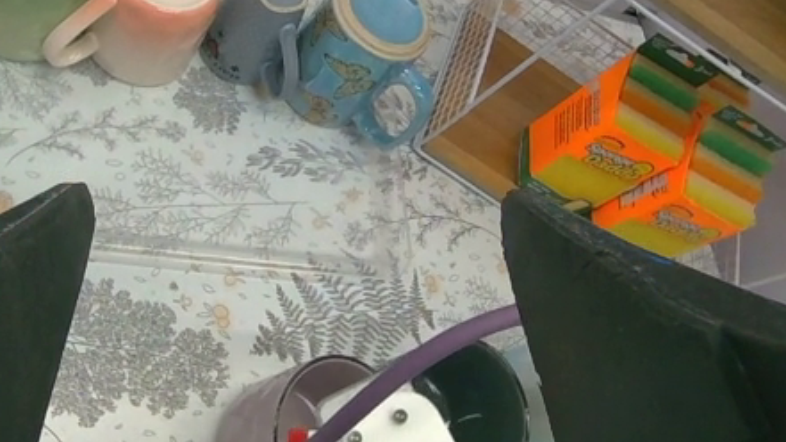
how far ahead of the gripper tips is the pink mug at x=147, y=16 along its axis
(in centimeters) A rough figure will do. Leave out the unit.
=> 27
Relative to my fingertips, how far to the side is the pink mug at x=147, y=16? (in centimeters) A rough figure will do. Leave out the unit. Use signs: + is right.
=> -10
